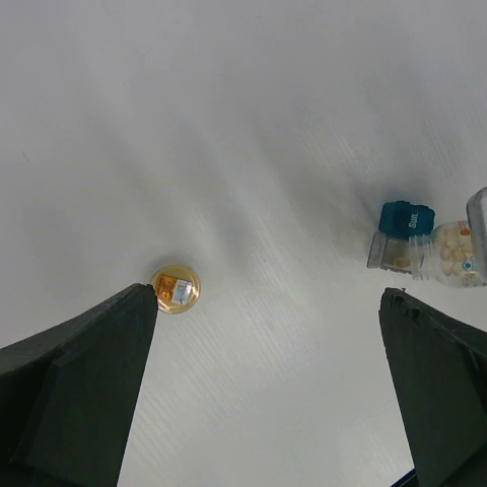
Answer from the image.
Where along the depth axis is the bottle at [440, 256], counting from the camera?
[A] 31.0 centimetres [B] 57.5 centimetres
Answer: [A] 31.0 centimetres
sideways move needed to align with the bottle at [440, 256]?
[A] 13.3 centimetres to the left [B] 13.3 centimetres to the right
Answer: [B] 13.3 centimetres to the right
